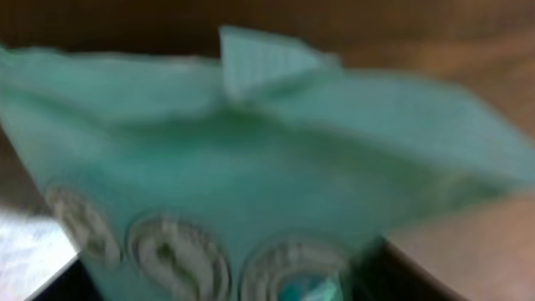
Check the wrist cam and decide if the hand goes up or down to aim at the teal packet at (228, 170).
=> up
